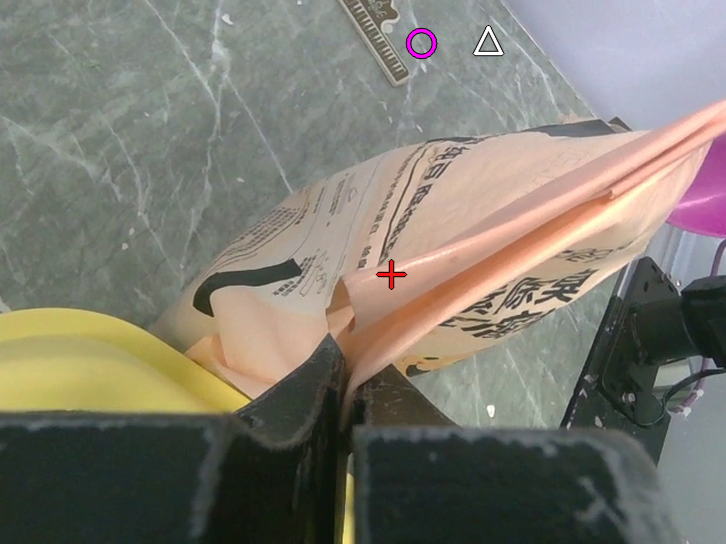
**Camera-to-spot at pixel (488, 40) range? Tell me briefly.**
I'd say 55.7 cm.

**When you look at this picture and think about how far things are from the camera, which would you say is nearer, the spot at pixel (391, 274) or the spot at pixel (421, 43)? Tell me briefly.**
The nearer one is the spot at pixel (391, 274).

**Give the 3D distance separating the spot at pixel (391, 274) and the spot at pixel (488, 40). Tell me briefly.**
Around 54.2 cm, point to point.

